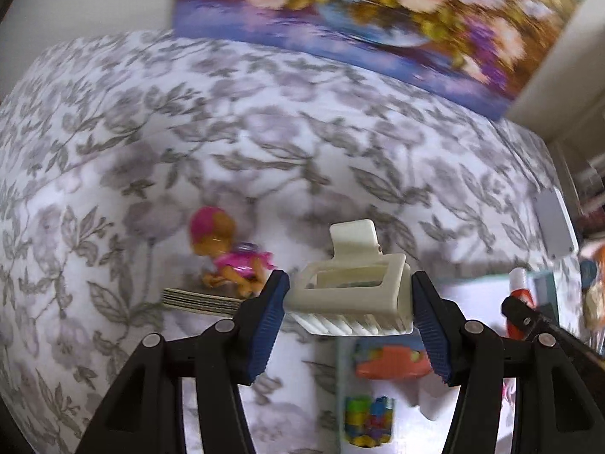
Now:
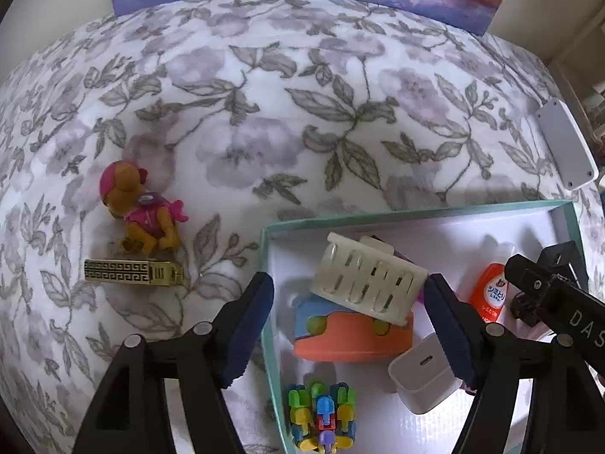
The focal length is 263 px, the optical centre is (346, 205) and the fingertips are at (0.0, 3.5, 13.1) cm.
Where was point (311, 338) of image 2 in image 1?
[369, 362]
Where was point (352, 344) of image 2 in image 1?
[397, 367]
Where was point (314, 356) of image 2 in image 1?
[370, 375]
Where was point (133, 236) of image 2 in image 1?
[222, 276]
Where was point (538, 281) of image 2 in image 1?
[527, 318]
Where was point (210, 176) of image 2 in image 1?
[290, 234]
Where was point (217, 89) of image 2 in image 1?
[292, 154]
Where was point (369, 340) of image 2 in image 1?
[408, 364]
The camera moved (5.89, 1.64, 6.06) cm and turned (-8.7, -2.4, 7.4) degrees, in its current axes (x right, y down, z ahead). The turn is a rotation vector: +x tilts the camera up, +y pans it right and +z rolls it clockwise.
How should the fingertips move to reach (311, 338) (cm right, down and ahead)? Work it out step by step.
Same point in image 1: (369, 362)
Lens distortion: too large to triangulate
Depth ~ 12.9 cm
Right of the camera ~ -1.9 cm
Down from the camera ~ 7.2 cm
From the fingertips = (right, down, depth) - fingertips = (-1.9, 7.2, 12.9) - (0.0, 3.5, 13.1) = (-1.9, 3.7, -0.2) cm
Is that point where the fingertips would close? no
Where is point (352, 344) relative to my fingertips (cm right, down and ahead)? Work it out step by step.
Same point in image 1: (397, 367)
Lens distortion: too large to triangulate
Depth ~ 13.2 cm
Right of the camera ~ 0.4 cm
Down from the camera ~ 7.7 cm
From the fingertips = (right, down, depth) - fingertips = (0.4, 7.7, 13.2) - (0.0, 3.5, 13.1) = (0.4, 4.2, 0.1) cm
Is that point where the fingertips would close? no
